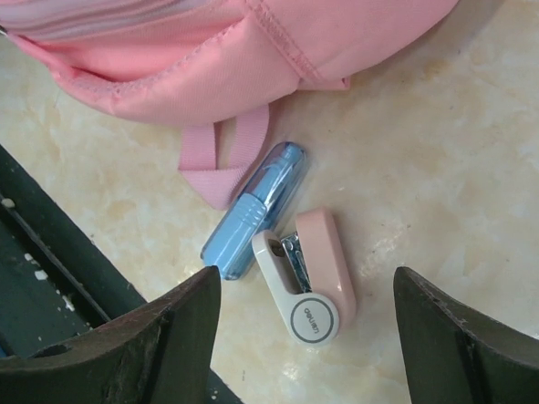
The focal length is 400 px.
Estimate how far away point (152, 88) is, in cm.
17.4
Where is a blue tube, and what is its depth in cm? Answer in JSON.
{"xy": [253, 222], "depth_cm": 21.6}
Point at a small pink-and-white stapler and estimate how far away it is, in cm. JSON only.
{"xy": [314, 279], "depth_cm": 19.2}
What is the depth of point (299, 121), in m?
0.23
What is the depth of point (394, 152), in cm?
21.1
